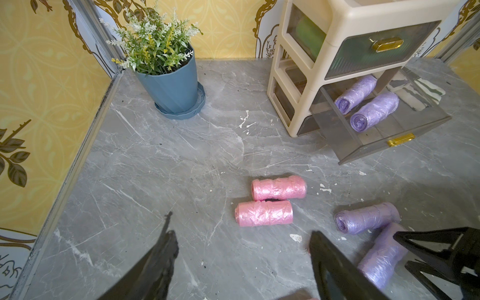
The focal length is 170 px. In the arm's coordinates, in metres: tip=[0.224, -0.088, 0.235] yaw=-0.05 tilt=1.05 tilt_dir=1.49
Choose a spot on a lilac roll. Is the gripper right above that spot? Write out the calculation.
Lilac roll: pixel (375, 110)
Going straight down, the gripper lands at: (234, 255)
Gap right in the picture ≈ 0.247 m
Gap up in the picture ≈ 0.204 m
Picture right, in the arm's axes = (cos(yaw), sin(yaw)) = (cos(-0.05), sin(-0.05)) = (0.999, -0.050)
Picture up, in the arm's axes = (-sin(yaw), cos(yaw)) = (0.050, 0.999)
Move = gap right * picture right + gap up * picture up = 0.247 * (0.999, -0.050) + 0.204 * (0.050, 0.999) = (0.257, 0.191) m
Target = tip + move = (0.224, -0.088) + (0.257, 0.191) = (0.481, 0.103) m
Length of the move = sqrt(0.257^2 + 0.191^2) = 0.320 m
Lined up (within 0.02 m)? 0.320 >= 0.02, so no
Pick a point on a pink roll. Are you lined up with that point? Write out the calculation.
Pink roll: pixel (282, 189)
Going straight down, the gripper lands at: (234, 255)
Gap right in the picture ≈ 0.087 m
Gap up in the picture ≈ 0.097 m
Picture right, in the arm's axes = (cos(yaw), sin(yaw)) = (cos(-0.05), sin(-0.05)) = (0.999, -0.050)
Picture up, in the arm's axes = (-sin(yaw), cos(yaw)) = (0.050, 0.999)
Move = gap right * picture right + gap up * picture up = 0.087 * (0.999, -0.050) + 0.097 * (0.050, 0.999) = (0.092, 0.093) m
Target = tip + move = (0.224, -0.088) + (0.092, 0.093) = (0.316, 0.005) m
Length of the move = sqrt(0.092^2 + 0.093^2) = 0.131 m
Lined up (within 0.02 m)? 0.131 >= 0.02, so no
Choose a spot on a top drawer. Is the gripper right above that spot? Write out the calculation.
Top drawer: pixel (377, 49)
Going straight down, the gripper lands at: (234, 255)
Gap right in the picture ≈ 0.203 m
Gap up in the picture ≈ 0.237 m
Picture right, in the arm's axes = (cos(yaw), sin(yaw)) = (cos(-0.05), sin(-0.05)) = (0.999, -0.050)
Picture up, in the arm's axes = (-sin(yaw), cos(yaw)) = (0.050, 0.999)
Move = gap right * picture right + gap up * picture up = 0.203 * (0.999, -0.050) + 0.237 * (0.050, 0.999) = (0.215, 0.227) m
Target = tip + move = (0.224, -0.088) + (0.215, 0.227) = (0.439, 0.139) m
Length of the move = sqrt(0.215^2 + 0.227^2) = 0.313 m
Lined up (within 0.02 m)? 0.313 >= 0.02, so no
